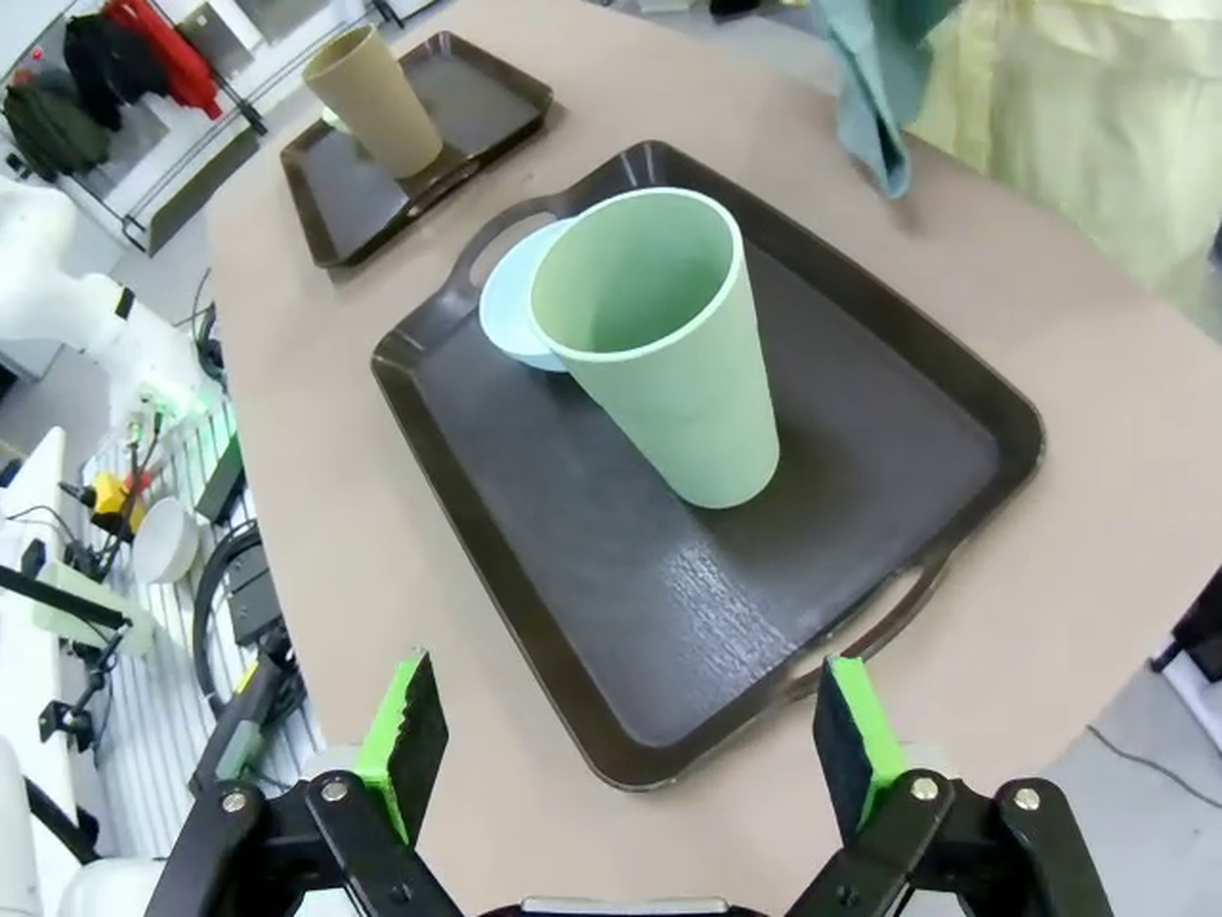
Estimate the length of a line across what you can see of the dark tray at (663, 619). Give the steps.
Physical span ≈ 28.7 cm
Opposite edges: (476, 565), (902, 298)
Span in pixels = √((902 - 476)² + (565 - 298)²) = 503 px
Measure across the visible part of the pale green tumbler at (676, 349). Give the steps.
Physical span ≈ 7.3 cm
Opposite edges: (568, 370), (757, 335)
Span in pixels = √((757 - 568)² + (370 - 335)²) = 192 px
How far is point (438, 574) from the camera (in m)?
0.424
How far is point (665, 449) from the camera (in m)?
0.303
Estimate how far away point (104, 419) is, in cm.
254.4
